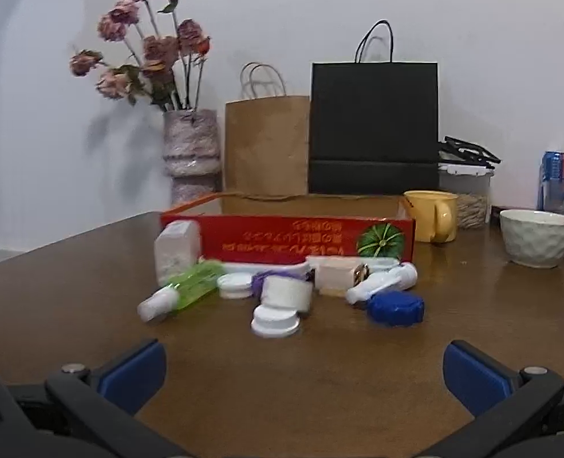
distance from the yellow mug at (430, 216) to the point at (75, 304) (mm)?
about 539 mm
Less than 200 mm between the lens and the blue lid at (395, 308)? Yes or no?
no
640 mm — is the point at (225, 64) closer than that to the camera? Yes or no?
no
